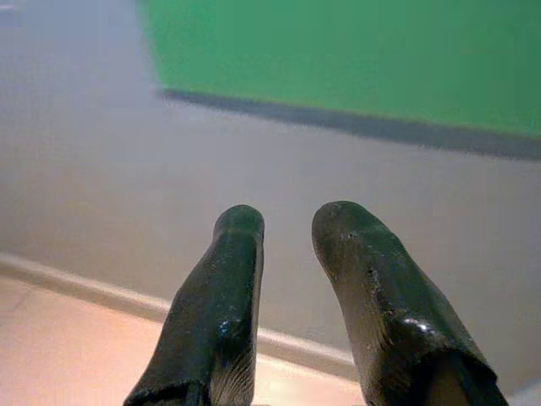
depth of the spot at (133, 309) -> 82 centimeters.
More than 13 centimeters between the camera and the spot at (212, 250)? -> Nope.
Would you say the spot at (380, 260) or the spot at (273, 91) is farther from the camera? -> The spot at (273, 91).
